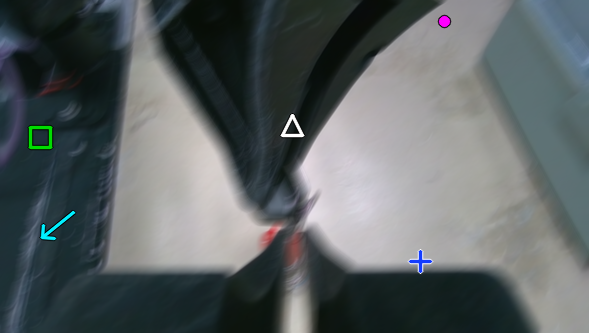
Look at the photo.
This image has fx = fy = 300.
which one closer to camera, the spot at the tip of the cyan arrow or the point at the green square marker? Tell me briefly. The spot at the tip of the cyan arrow is in front.
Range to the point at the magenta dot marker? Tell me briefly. Maybe 49.0 cm.
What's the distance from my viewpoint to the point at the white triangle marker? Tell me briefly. I'd estimate 9.7 cm.
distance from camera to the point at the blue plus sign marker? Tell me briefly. Depth: 31.6 cm.
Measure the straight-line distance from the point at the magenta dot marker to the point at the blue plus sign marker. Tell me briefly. It's about 39.9 cm.
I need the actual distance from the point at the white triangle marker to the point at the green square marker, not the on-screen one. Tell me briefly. Just about 38.5 cm.
